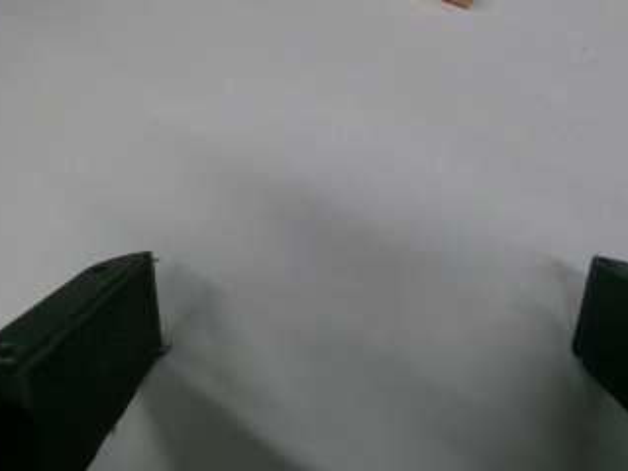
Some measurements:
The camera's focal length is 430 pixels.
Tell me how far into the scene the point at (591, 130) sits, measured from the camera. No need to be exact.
12 centimeters
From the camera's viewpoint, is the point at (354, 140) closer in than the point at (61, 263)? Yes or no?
No
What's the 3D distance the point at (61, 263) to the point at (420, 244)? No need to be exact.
9 centimeters
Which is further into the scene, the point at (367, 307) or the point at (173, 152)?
The point at (173, 152)
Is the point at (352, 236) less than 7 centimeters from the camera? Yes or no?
No
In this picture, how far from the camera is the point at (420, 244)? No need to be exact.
11 centimeters
